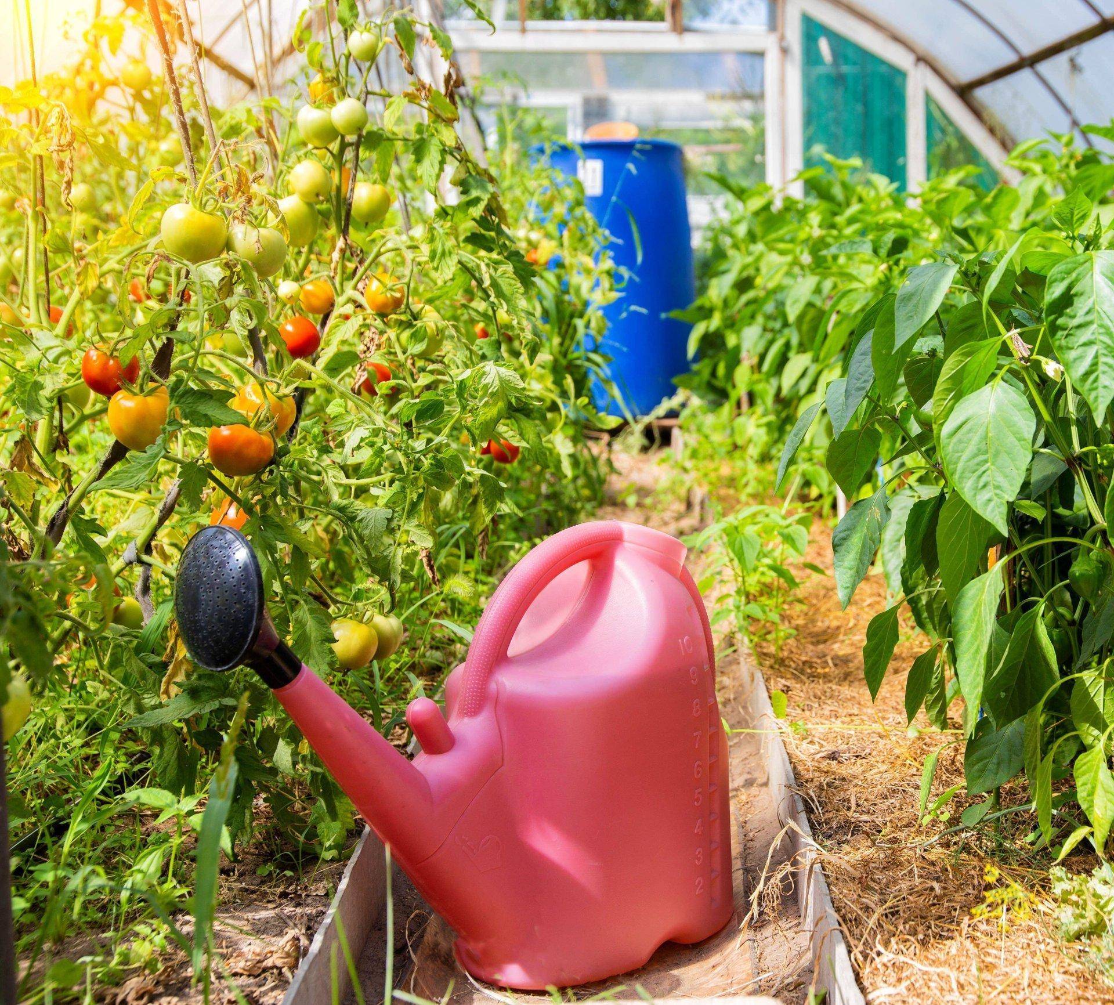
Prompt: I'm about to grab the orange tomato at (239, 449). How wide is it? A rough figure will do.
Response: around 6 cm

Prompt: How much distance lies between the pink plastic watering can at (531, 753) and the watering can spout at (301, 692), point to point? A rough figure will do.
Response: around 24 cm

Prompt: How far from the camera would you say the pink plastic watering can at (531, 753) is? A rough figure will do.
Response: around 142 cm

